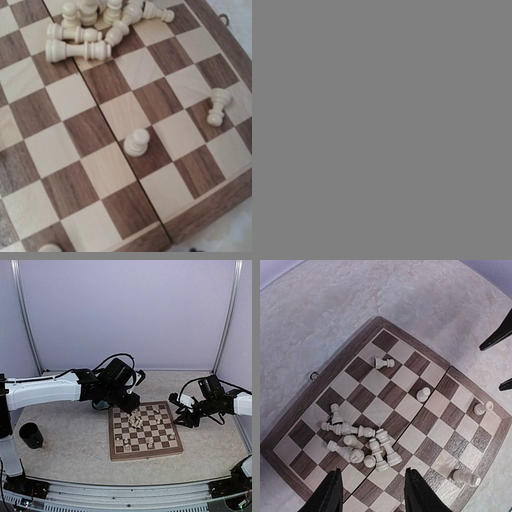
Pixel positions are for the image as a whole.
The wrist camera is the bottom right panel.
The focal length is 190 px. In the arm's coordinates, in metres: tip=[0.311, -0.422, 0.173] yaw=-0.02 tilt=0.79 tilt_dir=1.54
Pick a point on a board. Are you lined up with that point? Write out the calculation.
Board: at (376, 383)
Where the gripper would land if lowered straight down: (372, 462)
Offset right in the image: about 0.009 m
Offset up in the image: about 0.105 m
Image right, in the arm's axes = (cos(yaw), sin(yaw)) = (cos(-0.02), sin(-0.02)) = (1.000, -0.020)
Image up, in the arm's axes = (-sin(yaw), cos(yaw)) = (0.020, 1.000)
Move = offset right * image right + offset up * image up = 0.009 * (1.000, -0.020) + 0.105 * (0.020, 1.000) = (0.011, 0.105) m
Target = tip + move = (0.311, -0.422) + (0.011, 0.105) = (0.322, -0.317) m
Distance to move = sqrt(0.011^2 + 0.105^2) = 0.106 m
Lined up (within 0.02 m)? 0.106 >= 0.02, so no
